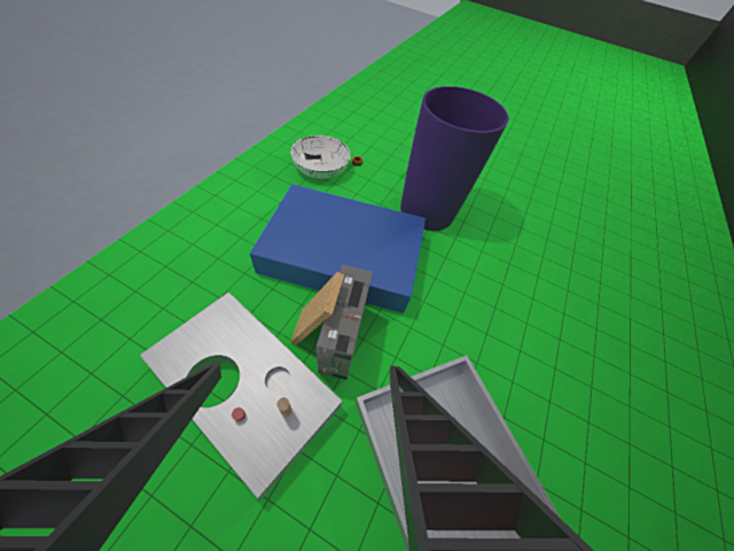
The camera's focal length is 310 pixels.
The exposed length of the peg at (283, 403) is 3cm.
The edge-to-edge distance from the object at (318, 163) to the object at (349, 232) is 5cm.
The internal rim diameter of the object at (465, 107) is 9cm.
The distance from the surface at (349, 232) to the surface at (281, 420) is 21cm.
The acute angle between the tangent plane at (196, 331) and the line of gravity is 90 degrees.
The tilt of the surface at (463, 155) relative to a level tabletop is 88 degrees.
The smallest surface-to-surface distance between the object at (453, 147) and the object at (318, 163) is 9cm.
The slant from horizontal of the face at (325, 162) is 2 degrees.
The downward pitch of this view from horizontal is 55 degrees.
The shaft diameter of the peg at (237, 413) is 1cm.
